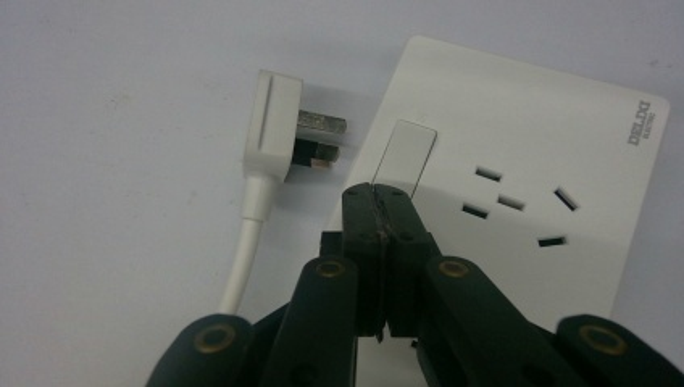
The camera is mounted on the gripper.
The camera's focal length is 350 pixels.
depth to the surface at (447, 234) (inches) = 4.2
the surface at (439, 271) to the surface at (542, 121) dist (inches) = 2.8
camera range to the surface at (439, 271) (inches) = 2.7
the surface at (549, 262) to the surface at (226, 165) straight line (inches) = 4.9
depth to the surface at (542, 121) (inches) = 4.3
